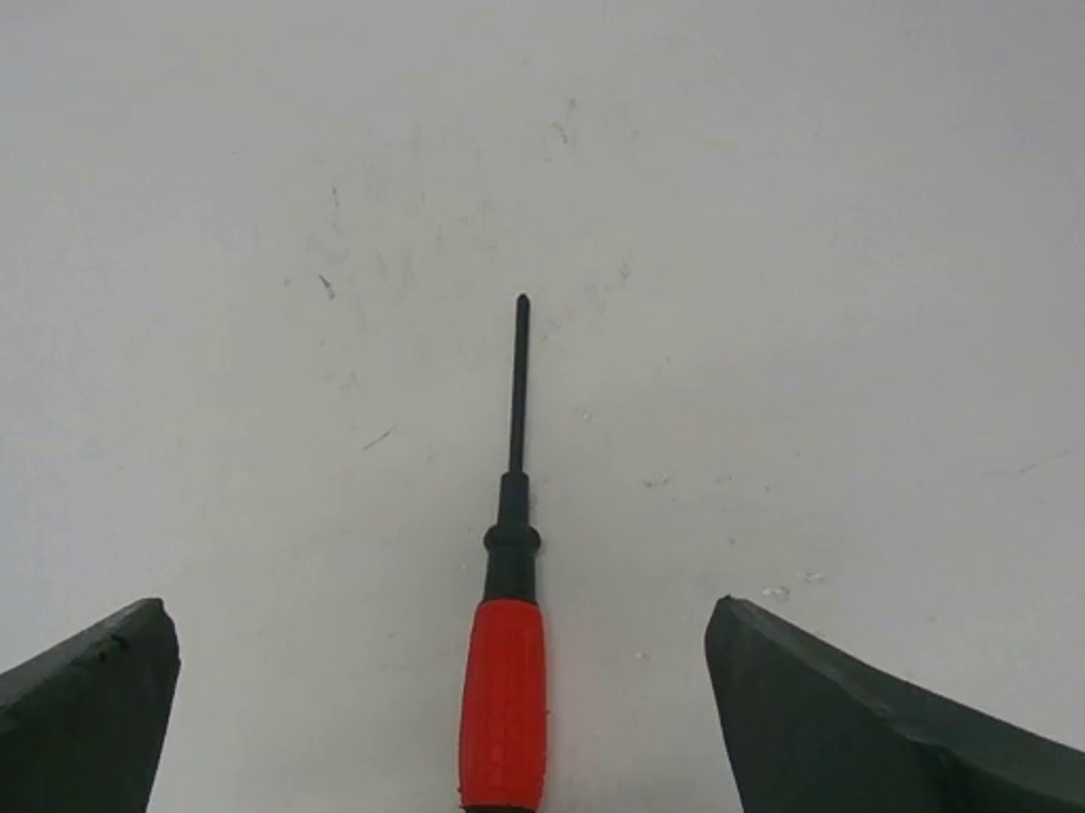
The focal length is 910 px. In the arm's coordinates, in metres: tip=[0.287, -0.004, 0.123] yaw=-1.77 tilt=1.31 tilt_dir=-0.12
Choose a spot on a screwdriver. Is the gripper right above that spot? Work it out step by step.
Screwdriver: at (504, 742)
Going straight down, the gripper lands at: (551, 730)
Offset right in the image ≈ -0.010 m
Offset up in the image ≈ -0.004 m
Image right, in the arm's axes = (cos(yaw), sin(yaw)) = (cos(-1.77), sin(-1.77)) = (-0.198, -0.980)
Image up, in the arm's axes = (-sin(yaw), cos(yaw)) = (0.980, -0.198)
Move = offset right × image right + offset up × image up = -0.010 × (-0.198, -0.980) + (-0.004) × (0.980, -0.198) = (-0.002, 0.011) m
New position = tip + move = (0.287, -0.004) + (-0.002, 0.011) = (0.285, 0.007) m
Distance to move = √((-0.002)² + 0.011²) = 0.011 m
Lined up (within 0.02 m)? 0.011 < 0.02, so yes
